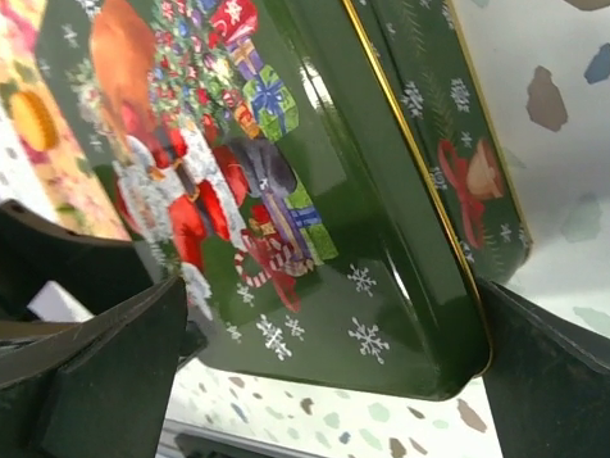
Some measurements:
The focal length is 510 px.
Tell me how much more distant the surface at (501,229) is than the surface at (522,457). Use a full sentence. Taking the surface at (522,457) as the reference, the surface at (501,229) is farther away by 5.4 cm.
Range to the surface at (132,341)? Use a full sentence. The distance from the camera to the surface at (132,341) comes out to 11.1 cm.
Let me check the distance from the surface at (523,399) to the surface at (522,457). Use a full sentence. The distance separating the surface at (523,399) and the surface at (522,457) is roughly 1.3 cm.
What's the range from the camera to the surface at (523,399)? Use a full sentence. Looking through the camera, the surface at (523,399) is about 10.7 cm away.
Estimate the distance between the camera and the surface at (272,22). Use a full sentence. The surface at (272,22) is at a depth of 11.1 cm.
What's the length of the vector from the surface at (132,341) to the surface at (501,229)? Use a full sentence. The Euclidean distance from the surface at (132,341) to the surface at (501,229) measures 11.5 cm.
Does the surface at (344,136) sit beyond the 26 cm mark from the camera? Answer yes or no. No
